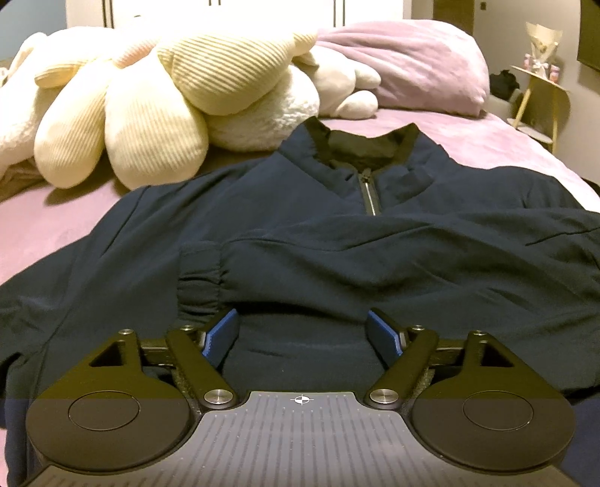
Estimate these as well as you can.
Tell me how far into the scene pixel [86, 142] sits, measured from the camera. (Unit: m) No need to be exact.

I'd estimate 0.29 m.

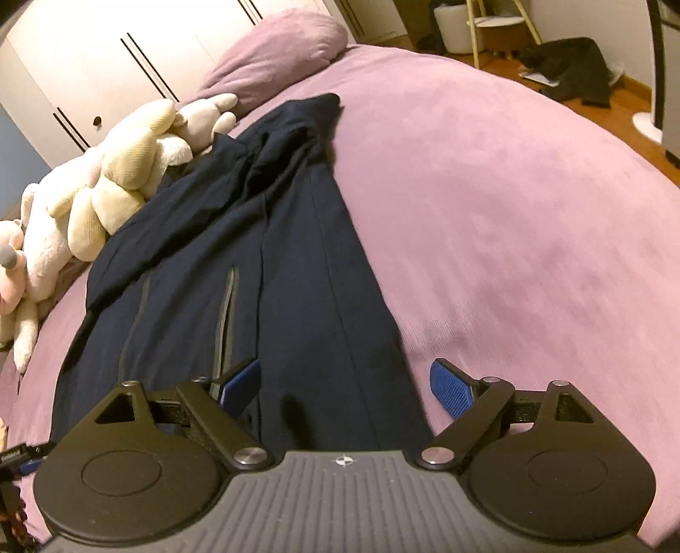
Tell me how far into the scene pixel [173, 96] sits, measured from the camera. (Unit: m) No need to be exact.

I'd estimate 1.68 m.

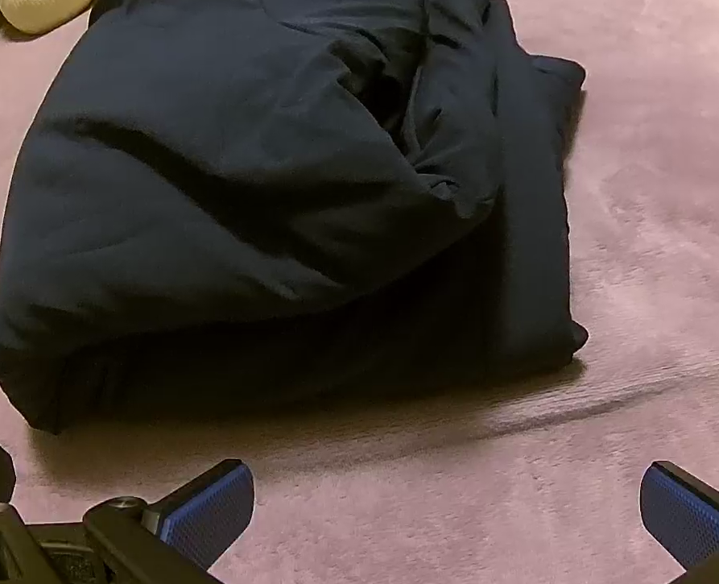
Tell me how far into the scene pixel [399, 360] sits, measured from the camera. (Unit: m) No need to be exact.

I'd estimate 0.22 m.

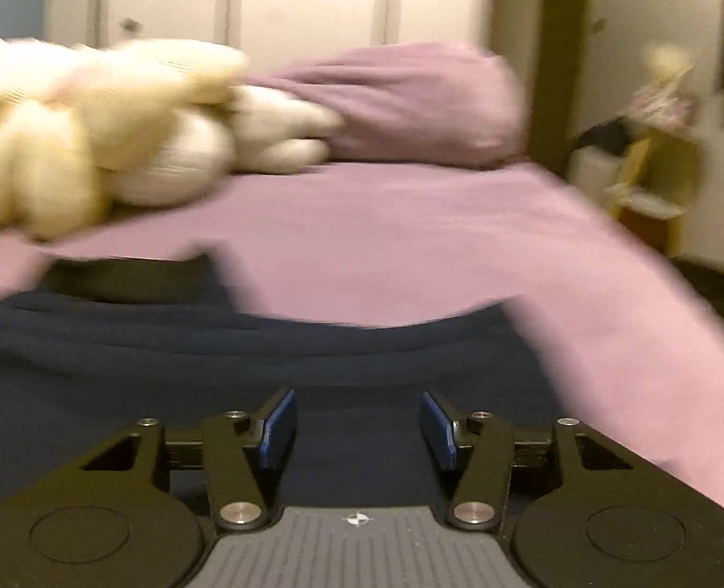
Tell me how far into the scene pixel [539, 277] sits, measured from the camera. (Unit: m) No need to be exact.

I'd estimate 0.34 m.

